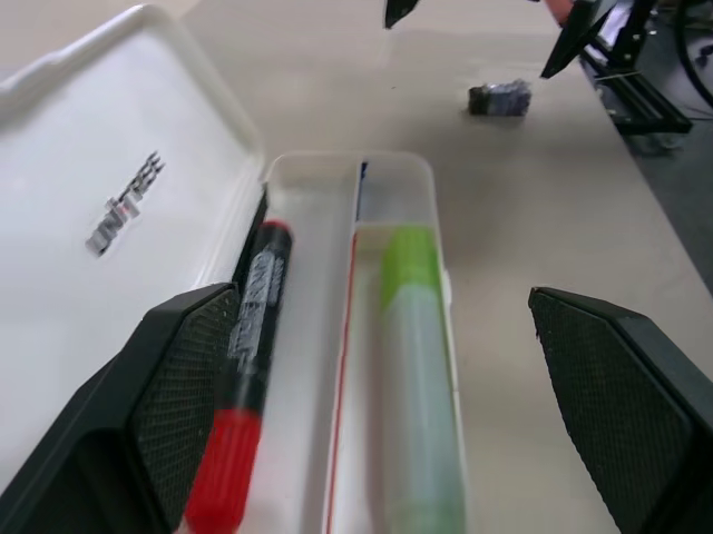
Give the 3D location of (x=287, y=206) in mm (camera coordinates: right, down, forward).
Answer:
(-35, -32, 230)

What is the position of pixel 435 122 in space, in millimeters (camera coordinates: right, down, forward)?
(54, -99, 299)

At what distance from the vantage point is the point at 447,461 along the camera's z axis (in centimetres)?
12.8

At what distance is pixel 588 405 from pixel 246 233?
15.4 centimetres

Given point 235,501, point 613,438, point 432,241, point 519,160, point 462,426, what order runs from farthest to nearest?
point 519,160, point 432,241, point 462,426, point 235,501, point 613,438

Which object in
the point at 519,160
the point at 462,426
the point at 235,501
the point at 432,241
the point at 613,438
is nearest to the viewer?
the point at 613,438

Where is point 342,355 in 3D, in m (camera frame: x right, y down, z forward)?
(-0.005, 0.033, 0.169)

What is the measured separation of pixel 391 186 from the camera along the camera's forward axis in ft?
0.79

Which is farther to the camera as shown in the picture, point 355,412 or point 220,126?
point 220,126

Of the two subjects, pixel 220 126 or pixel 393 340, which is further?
pixel 220 126

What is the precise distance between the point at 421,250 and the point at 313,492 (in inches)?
3.78

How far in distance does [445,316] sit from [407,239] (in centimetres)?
3.7

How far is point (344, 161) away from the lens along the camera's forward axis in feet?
0.84

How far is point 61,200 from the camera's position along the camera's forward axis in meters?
0.13

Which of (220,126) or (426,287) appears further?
(220,126)

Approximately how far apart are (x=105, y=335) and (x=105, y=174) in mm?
56

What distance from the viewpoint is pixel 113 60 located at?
0.17m

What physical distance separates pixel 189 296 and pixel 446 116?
26.1 cm

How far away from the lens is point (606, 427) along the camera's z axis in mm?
73

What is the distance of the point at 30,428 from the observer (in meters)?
0.11

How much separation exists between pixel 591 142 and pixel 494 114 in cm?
6.5

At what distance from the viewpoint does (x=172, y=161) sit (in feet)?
0.59

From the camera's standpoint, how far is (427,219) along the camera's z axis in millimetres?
220
